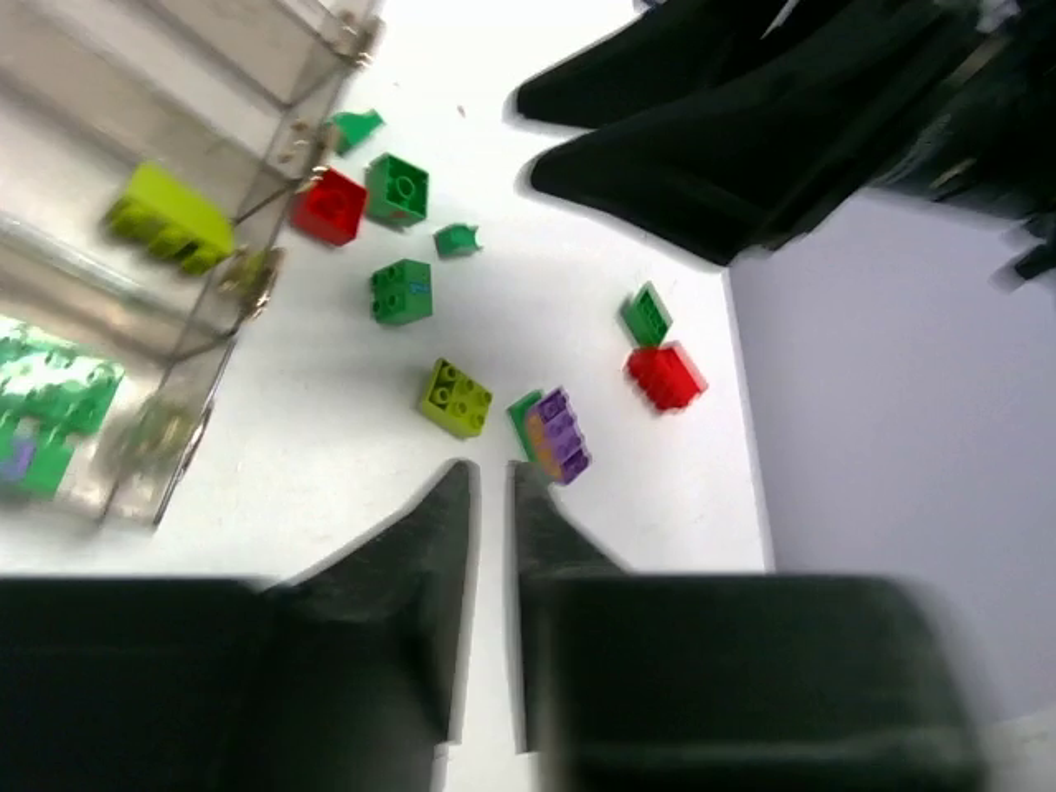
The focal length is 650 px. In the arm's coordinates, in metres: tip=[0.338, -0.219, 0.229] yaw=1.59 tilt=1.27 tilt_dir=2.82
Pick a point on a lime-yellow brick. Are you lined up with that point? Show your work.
Lime-yellow brick: pixel (454, 396)
Spot straight below the gripper: (155, 513)
Gap right in the picture ≈ 0.156 m
Gap up in the picture ≈ 0.079 m
Picture right, in the arm's axes = (cos(yaw), sin(yaw)) = (cos(1.59), sin(1.59)) = (-0.019, 1.000)
Picture up, in the arm's axes = (-sin(yaw), cos(yaw)) = (-1.000, -0.019)
Move = gap right × picture right + gap up × picture up = 0.156 × (-0.019, 1.000) + 0.079 × (-1.000, -0.019) = (-0.082, 0.154) m
Goal = tip + move = (0.338, -0.219) + (-0.082, 0.154) = (0.256, -0.065) m
Length of the move = √((-0.082)² + 0.154²) = 0.174 m
Lined up (within 0.02 m)? 0.174 ≥ 0.02, so no
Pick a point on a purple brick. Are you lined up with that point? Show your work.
Purple brick: pixel (558, 433)
Spot straight below the gripper: (155, 513)
Gap right in the picture ≈ 0.241 m
Gap up in the picture ≈ 0.067 m
Picture right, in the arm's axes = (cos(yaw), sin(yaw)) = (cos(1.59), sin(1.59)) = (-0.019, 1.000)
Picture up, in the arm's axes = (-sin(yaw), cos(yaw)) = (-1.000, -0.019)
Move = gap right × picture right + gap up × picture up = 0.241 × (-0.019, 1.000) + 0.067 × (-1.000, -0.019) = (-0.072, 0.240) m
Goal = tip + move = (0.338, -0.219) + (-0.072, 0.240) = (0.266, 0.021) m
Length of the move = √((-0.072)² + 0.240²) = 0.251 m
Lined up (within 0.02 m)? 0.251 ≥ 0.02, so no
